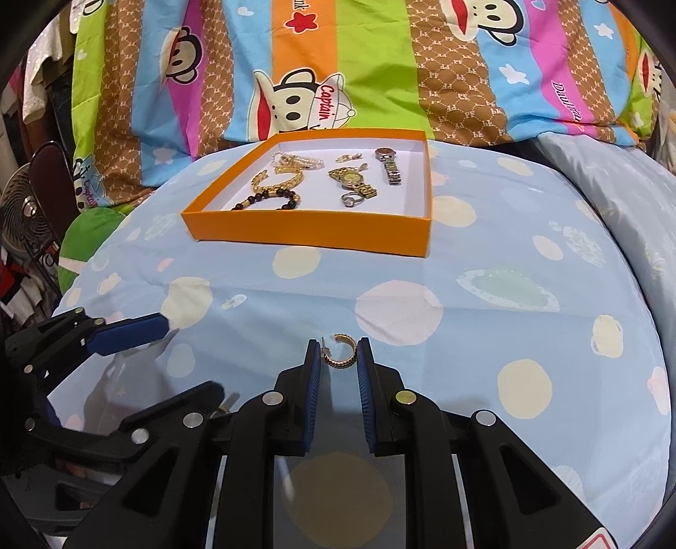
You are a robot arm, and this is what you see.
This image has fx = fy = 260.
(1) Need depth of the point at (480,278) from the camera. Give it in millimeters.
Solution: 153
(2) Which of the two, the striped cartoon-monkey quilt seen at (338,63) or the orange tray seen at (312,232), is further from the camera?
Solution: striped cartoon-monkey quilt
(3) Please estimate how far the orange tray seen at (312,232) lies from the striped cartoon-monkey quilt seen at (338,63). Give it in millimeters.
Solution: 426
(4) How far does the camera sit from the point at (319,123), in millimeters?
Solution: 410
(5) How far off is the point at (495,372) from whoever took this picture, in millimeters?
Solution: 112
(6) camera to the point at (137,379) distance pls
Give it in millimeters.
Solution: 133
